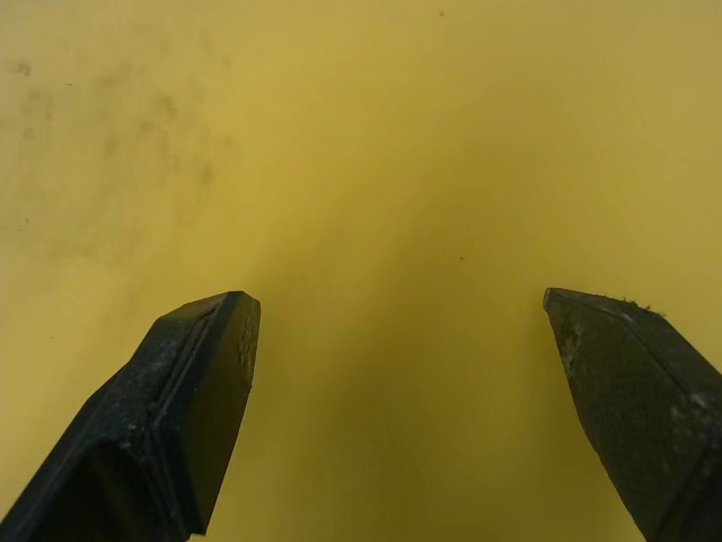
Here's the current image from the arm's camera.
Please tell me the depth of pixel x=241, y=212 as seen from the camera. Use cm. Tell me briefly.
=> The camera sees pixel x=241, y=212 at a depth of 13.1 cm.
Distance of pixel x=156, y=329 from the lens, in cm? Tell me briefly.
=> The depth of pixel x=156, y=329 is 7.6 cm.
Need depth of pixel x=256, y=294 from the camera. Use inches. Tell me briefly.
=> The camera is separated from pixel x=256, y=294 by 4.7 in.
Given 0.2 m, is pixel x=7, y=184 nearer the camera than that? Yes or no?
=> yes
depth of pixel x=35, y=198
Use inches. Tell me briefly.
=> From the viewpoint of this photo, pixel x=35, y=198 is 5.8 in away.
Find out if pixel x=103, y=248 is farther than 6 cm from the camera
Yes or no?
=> yes
